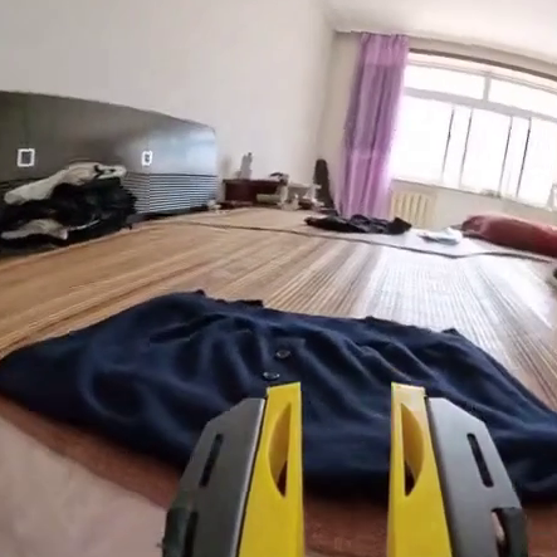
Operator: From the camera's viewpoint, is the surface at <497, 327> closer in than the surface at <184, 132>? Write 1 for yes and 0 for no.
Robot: 1
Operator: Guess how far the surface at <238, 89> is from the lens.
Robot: ~311 cm
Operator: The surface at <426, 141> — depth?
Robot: ~491 cm
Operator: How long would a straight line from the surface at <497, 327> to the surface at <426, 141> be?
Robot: ~516 cm
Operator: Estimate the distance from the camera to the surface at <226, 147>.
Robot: ~315 cm
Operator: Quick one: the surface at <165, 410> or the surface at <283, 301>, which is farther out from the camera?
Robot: the surface at <283, 301>
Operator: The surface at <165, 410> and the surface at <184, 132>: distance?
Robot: ~258 cm
